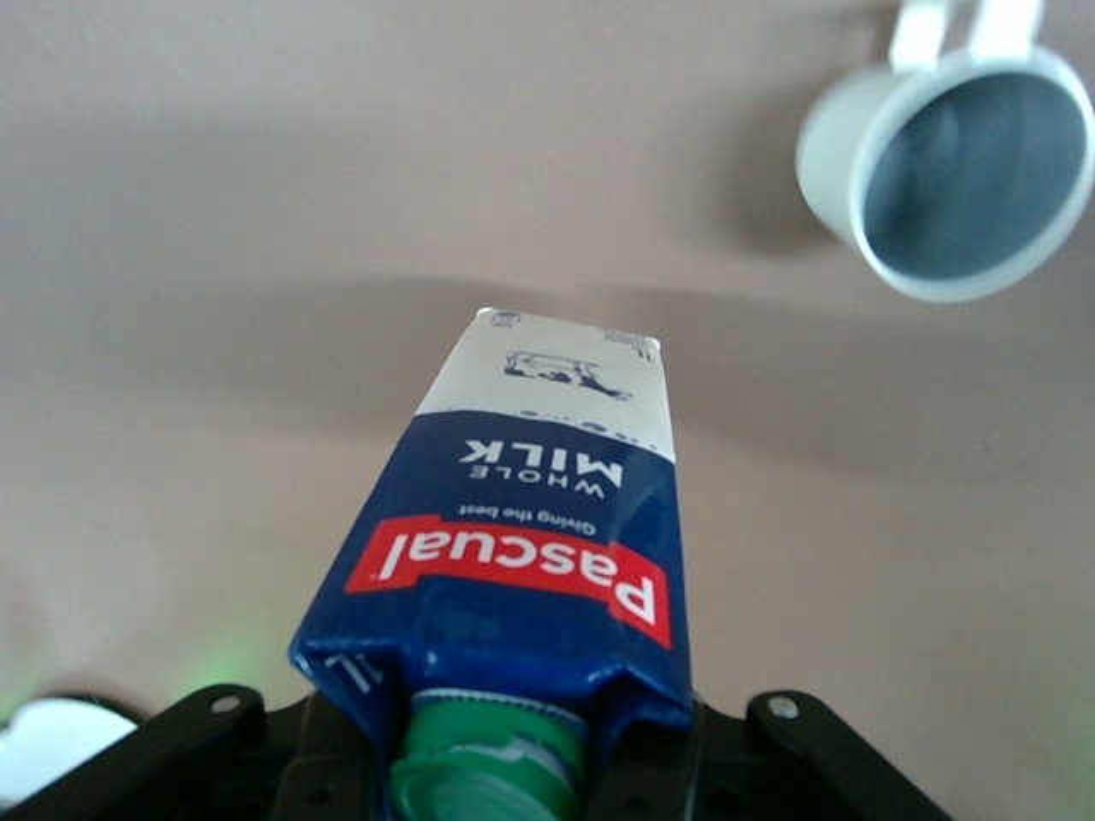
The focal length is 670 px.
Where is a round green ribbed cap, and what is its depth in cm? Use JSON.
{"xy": [488, 756], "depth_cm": 9.4}
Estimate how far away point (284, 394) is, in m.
0.413
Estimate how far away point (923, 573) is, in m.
0.436
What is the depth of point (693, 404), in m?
0.392
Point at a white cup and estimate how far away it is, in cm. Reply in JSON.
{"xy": [948, 163], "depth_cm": 31.2}
